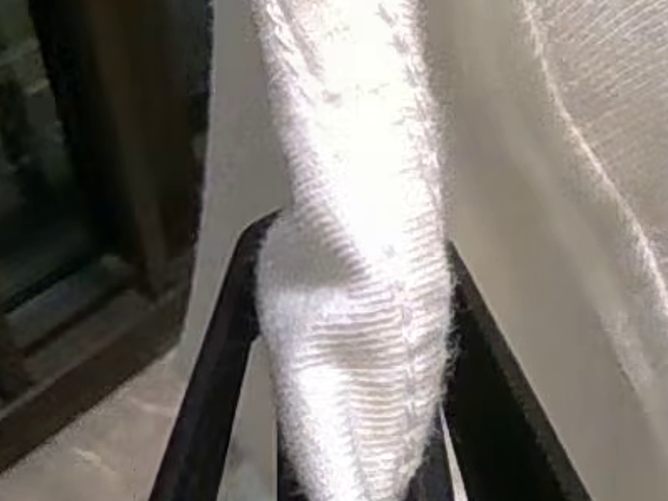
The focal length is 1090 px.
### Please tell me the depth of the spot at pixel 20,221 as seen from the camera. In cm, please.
Roughly 73.9 cm

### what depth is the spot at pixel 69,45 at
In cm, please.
Roughly 69.3 cm

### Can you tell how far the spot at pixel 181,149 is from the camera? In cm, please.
Roughly 78.6 cm

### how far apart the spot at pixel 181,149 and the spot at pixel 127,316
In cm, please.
Roughly 12.7 cm

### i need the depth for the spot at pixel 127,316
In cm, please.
Roughly 77.6 cm

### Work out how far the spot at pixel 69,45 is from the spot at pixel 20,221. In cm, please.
Roughly 12.9 cm

